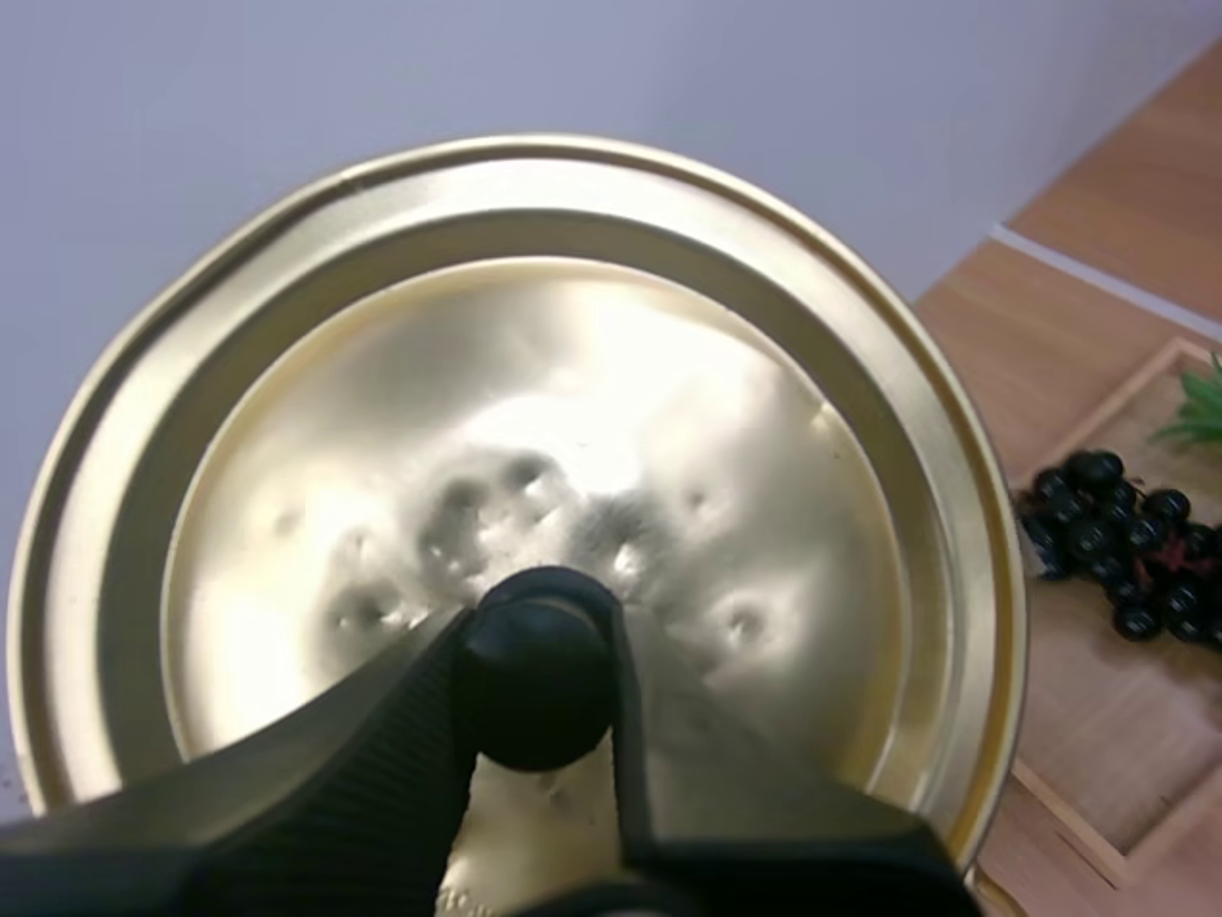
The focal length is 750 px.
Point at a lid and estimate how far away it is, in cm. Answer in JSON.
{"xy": [478, 362], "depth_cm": 14.5}
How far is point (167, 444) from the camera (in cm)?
13.7
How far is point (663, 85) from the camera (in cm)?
30.8
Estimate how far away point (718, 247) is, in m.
0.14
